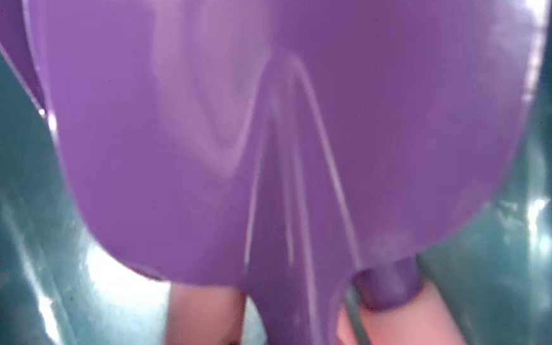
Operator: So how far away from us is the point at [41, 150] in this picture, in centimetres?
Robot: Approximately 9.6 cm
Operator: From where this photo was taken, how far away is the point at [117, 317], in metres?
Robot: Approximately 0.116 m
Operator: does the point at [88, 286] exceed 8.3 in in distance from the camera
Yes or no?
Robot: No
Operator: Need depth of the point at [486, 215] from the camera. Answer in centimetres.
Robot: Approximately 11.7 cm
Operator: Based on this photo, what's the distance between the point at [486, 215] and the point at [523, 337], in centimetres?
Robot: Approximately 3.6 cm
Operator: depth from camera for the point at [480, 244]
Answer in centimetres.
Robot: Approximately 12.0 cm
